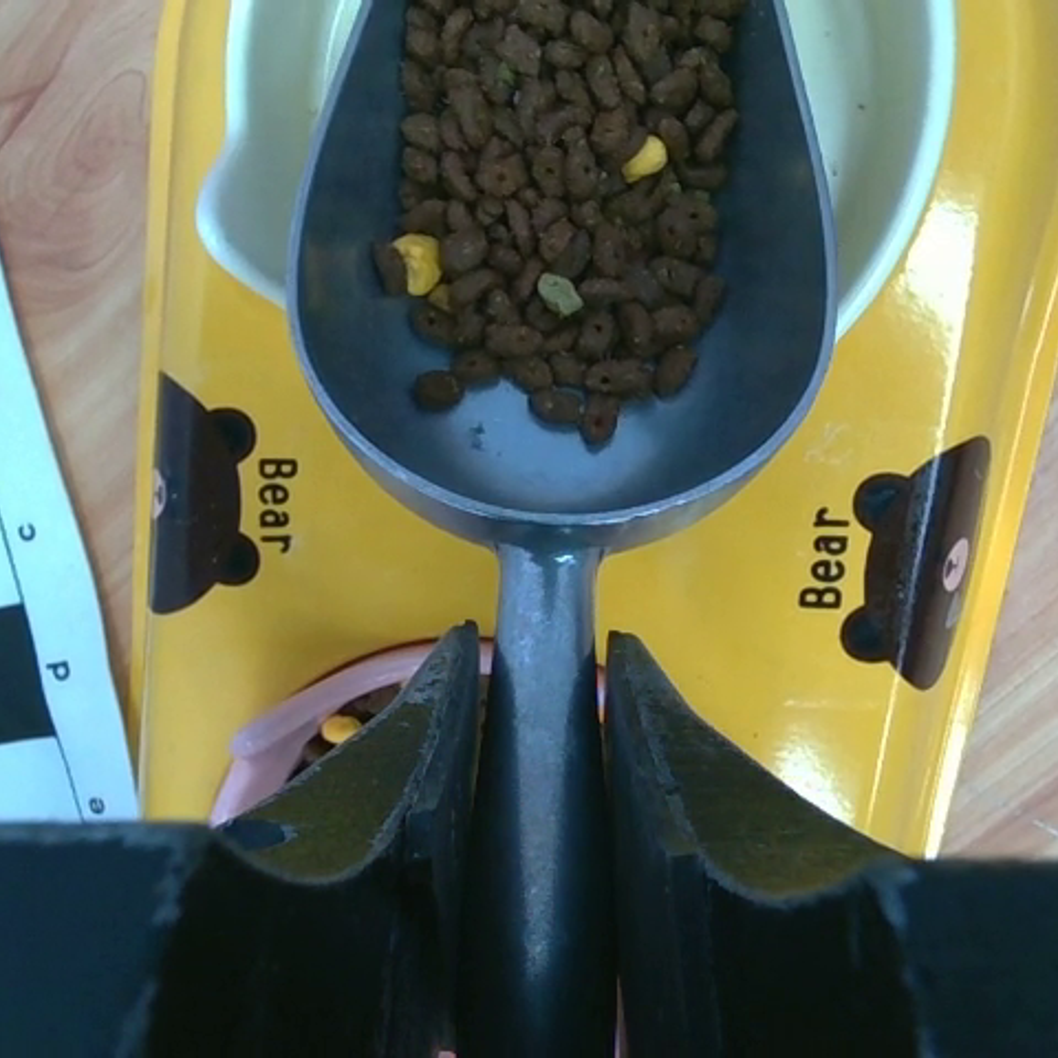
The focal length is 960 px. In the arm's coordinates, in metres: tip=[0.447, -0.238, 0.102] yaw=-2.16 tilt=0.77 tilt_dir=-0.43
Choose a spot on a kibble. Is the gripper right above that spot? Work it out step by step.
Kibble: pixel (574, 120)
Going straight down, the gripper lands at: (546, 650)
Gap right in the picture ≈ -0.001 m
Gap up in the picture ≈ 0.090 m
Picture right, in the arm's axes = (cos(yaw), sin(yaw)) = (cos(-2.16), sin(-2.16)) = (-0.556, -0.831)
Picture up, in the arm's axes = (-sin(yaw), cos(yaw)) = (0.831, -0.556)
Move = gap right · picture right + gap up · picture up = -0.001 · (-0.556, -0.831) + 0.090 · (0.831, -0.556) = (0.075, -0.049) m
Goal = tip + move = (0.447, -0.238) + (0.075, -0.049) = (0.522, -0.287) m
Distance to move = √(0.075² + (-0.049)²) = 0.090 m
Lined up (within 0.02 m)? 0.090 ≥ 0.02, so no
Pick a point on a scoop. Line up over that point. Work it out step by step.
Scoop: pixel (494, 474)
Going straight down, the gripper lands at: (546, 650)
Gap right in the picture ≈ -0.011 m
Gap up in the picture ≈ 0.026 m
Picture right, in the arm's axes = (cos(yaw), sin(yaw)) = (cos(-2.16), sin(-2.16)) = (-0.556, -0.831)
Picture up, in the arm's axes = (-sin(yaw), cos(yaw)) = (0.831, -0.556)
Move = gap right · picture right + gap up · picture up = -0.011 · (-0.556, -0.831) + 0.026 · (0.831, -0.556) = (0.028, -0.005) m
Goal = tip + move = (0.447, -0.238) + (0.028, -0.005) = (0.475, -0.243) m
Distance to move = √(0.028² + (-0.005)²) = 0.028 m
Lined up before the move (within 0.02 m)? 0.028 ≥ 0.02, so no
